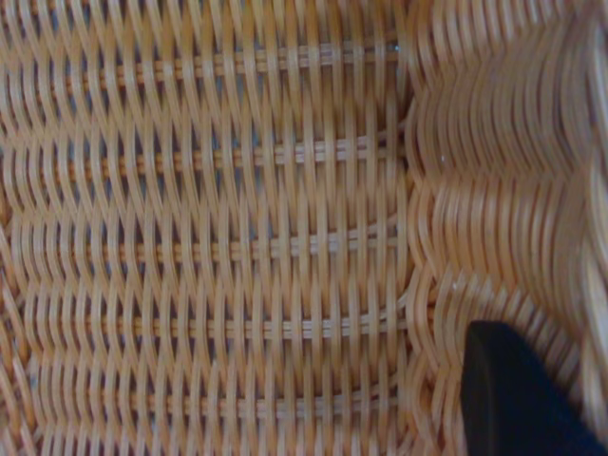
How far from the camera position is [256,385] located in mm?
176

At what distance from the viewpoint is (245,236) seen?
16.9cm

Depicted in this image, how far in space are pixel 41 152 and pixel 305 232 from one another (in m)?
0.084

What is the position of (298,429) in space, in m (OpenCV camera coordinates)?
(-0.003, 0.059, 0.177)

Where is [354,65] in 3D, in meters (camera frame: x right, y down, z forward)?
(0.012, -0.045, 0.153)

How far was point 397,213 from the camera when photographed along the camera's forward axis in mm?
158

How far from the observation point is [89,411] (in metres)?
0.191

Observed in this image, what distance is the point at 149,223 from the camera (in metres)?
0.173

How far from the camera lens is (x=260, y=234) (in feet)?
0.550

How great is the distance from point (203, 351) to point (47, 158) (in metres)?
0.074

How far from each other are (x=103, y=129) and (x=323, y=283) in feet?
0.256

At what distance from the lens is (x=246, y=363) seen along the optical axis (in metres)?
0.177

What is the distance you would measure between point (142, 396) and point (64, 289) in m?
0.042

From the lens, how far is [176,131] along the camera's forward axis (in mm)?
167

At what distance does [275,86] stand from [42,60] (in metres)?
0.070

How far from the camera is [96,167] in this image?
0.172 m

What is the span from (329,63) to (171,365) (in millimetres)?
102

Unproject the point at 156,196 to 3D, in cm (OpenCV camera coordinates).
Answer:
(-4.5, -1.1, 17.1)
